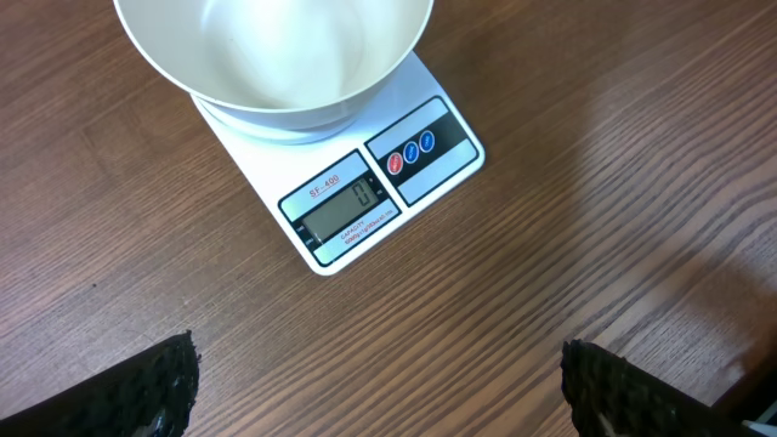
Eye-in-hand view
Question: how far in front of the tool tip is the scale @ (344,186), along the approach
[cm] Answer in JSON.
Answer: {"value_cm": 18.4}

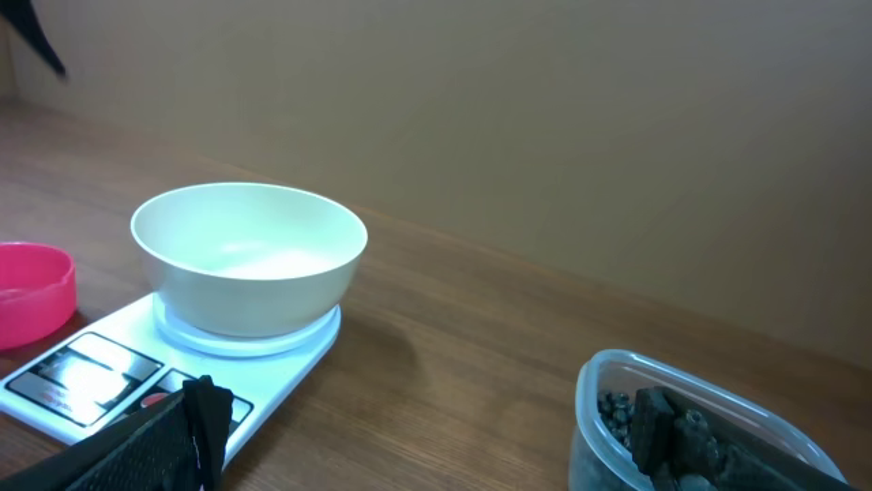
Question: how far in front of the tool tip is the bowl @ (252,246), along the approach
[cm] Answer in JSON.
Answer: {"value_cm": 29.3}

